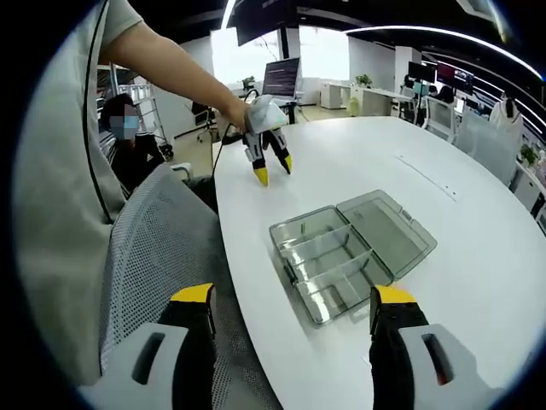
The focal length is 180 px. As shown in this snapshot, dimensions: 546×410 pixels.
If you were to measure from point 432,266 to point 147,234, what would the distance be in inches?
18.08

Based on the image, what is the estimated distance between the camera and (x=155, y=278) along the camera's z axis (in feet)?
0.57

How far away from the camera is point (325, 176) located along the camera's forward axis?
0.45 metres

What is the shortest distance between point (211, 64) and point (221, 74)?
0.37 metres

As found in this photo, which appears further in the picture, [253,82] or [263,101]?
[253,82]

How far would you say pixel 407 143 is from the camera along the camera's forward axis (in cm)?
63.3

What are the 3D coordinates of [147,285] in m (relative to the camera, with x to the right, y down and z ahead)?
(-0.171, 0.095, 0.155)

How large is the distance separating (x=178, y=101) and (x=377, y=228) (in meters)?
4.56

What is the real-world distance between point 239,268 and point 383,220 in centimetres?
27.0

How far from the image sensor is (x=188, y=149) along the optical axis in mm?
2946

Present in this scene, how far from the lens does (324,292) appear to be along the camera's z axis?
0.23 m

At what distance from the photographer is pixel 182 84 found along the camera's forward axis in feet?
0.83

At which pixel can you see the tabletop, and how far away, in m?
(357, 161), 0.501 m

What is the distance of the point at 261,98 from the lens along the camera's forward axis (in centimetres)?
29.5

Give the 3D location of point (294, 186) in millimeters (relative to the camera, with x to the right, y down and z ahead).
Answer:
(19, -50, 427)

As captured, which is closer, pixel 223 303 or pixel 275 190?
pixel 223 303

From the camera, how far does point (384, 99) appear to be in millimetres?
3202

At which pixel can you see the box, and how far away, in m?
(351, 252), 0.273 m

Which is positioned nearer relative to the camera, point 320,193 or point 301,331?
point 301,331
